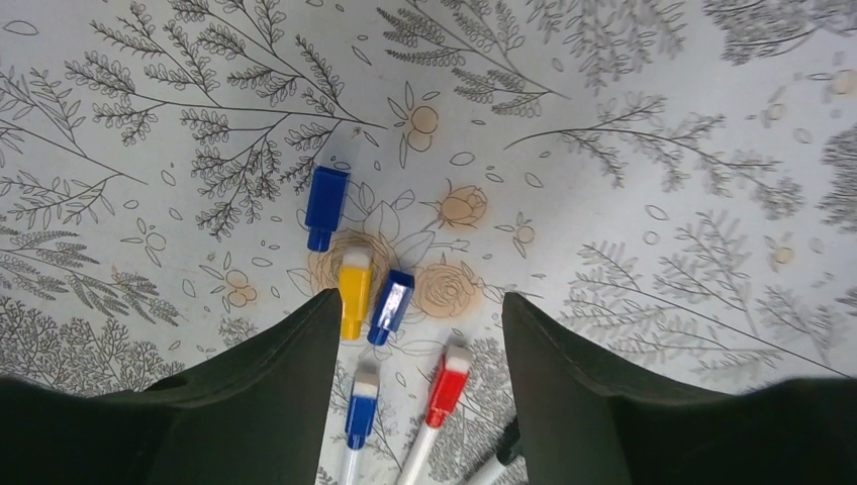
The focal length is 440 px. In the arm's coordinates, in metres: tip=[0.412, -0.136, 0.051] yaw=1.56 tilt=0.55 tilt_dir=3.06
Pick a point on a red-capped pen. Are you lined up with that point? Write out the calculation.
Red-capped pen: at (451, 379)
Spot straight below the gripper: (421, 258)
Offset right in the image ≈ 0.013 m
Offset up in the image ≈ -0.054 m
Image right, in the arm's axes = (cos(yaw), sin(yaw)) = (cos(1.56), sin(1.56)) = (0.011, 1.000)
Image up, in the arm's axes = (-sin(yaw), cos(yaw)) = (-1.000, 0.011)
Move = offset right × image right + offset up × image up = 0.013 × (0.011, 1.000) + (-0.054) × (-1.000, 0.011) = (0.054, 0.012) m
Target = tip + move = (0.412, -0.136) + (0.054, 0.012) = (0.466, -0.124) m
Length of the move = √(0.054² + 0.012²) = 0.055 m
Lined up (within 0.02 m)? 0.055 ≥ 0.02, so no
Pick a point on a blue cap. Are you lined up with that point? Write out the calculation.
Blue cap: at (397, 292)
Spot straight below the gripper: (421, 258)
Offset right in the image ≈ -0.011 m
Offset up in the image ≈ -0.010 m
Image right, in the arm's axes = (cos(yaw), sin(yaw)) = (cos(1.56), sin(1.56)) = (0.011, 1.000)
Image up, in the arm's axes = (-sin(yaw), cos(yaw)) = (-1.000, 0.011)
Move = offset right × image right + offset up × image up = -0.011 × (0.011, 1.000) + (-0.010) × (-1.000, 0.011) = (0.010, -0.011) m
Target = tip + move = (0.412, -0.136) + (0.010, -0.011) = (0.422, -0.147) m
Length of the move = √(0.010² + (-0.011)²) = 0.015 m
Lined up (within 0.02 m)? 0.015 < 0.02, so yes
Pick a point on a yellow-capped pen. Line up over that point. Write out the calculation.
Yellow-capped pen: at (355, 273)
Spot straight below the gripper: (421, 258)
Offset right in the image ≈ -0.028 m
Offset up in the image ≈ -0.002 m
Image right, in the arm's axes = (cos(yaw), sin(yaw)) = (cos(1.56), sin(1.56)) = (0.011, 1.000)
Image up, in the arm's axes = (-sin(yaw), cos(yaw)) = (-1.000, 0.011)
Move = offset right × image right + offset up × image up = -0.028 × (0.011, 1.000) + (-0.002) × (-1.000, 0.011) = (0.002, -0.028) m
Target = tip + move = (0.412, -0.136) + (0.002, -0.028) = (0.414, -0.164) m
Length of the move = √(0.002² + (-0.028)²) = 0.028 m
Lined up already (within 0.02 m)? 0.028 ≥ 0.02, so no
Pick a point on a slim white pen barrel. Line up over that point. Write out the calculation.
Slim white pen barrel: at (417, 457)
Spot straight below the gripper: (421, 258)
Offset right in the image ≈ -0.003 m
Offset up in the image ≈ -0.104 m
Image right, in the arm's axes = (cos(yaw), sin(yaw)) = (cos(1.56), sin(1.56)) = (0.011, 1.000)
Image up, in the arm's axes = (-sin(yaw), cos(yaw)) = (-1.000, 0.011)
Move = offset right × image right + offset up × image up = -0.003 × (0.011, 1.000) + (-0.104) × (-1.000, 0.011) = (0.104, -0.004) m
Target = tip + move = (0.412, -0.136) + (0.104, -0.004) = (0.516, -0.140) m
Length of the move = √(0.104² + (-0.004)²) = 0.104 m
Lined up already (within 0.02 m)? 0.104 ≥ 0.02, so no
